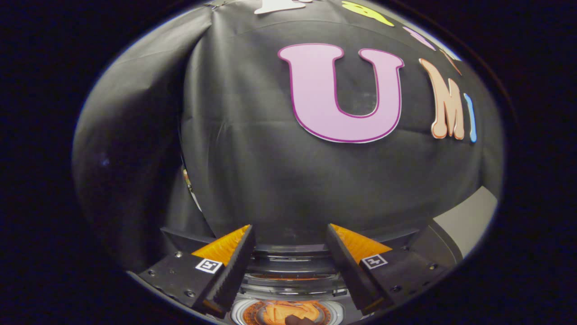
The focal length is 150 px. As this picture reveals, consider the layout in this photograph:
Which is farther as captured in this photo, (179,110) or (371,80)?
(371,80)

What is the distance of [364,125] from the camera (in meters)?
0.295

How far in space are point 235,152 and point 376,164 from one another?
35.2 centimetres

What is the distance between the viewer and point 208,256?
0.077 m

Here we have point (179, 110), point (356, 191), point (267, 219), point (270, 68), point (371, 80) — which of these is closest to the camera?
point (179, 110)

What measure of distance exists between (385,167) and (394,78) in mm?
263

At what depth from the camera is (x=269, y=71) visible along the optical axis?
0.893 ft

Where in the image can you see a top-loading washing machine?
[291, 264]

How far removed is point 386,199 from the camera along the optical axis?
364mm

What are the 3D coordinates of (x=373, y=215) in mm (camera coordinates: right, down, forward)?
(250, 167, 386)

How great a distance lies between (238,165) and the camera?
1.131ft

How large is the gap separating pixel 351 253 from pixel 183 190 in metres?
0.352

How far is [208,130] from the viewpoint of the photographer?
0.854 ft

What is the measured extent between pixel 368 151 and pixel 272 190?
266mm

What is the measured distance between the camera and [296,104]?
0.991 feet

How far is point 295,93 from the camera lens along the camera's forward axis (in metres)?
0.289

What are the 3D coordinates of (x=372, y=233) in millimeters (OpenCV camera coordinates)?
(277, 259, 410)

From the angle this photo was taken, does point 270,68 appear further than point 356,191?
No
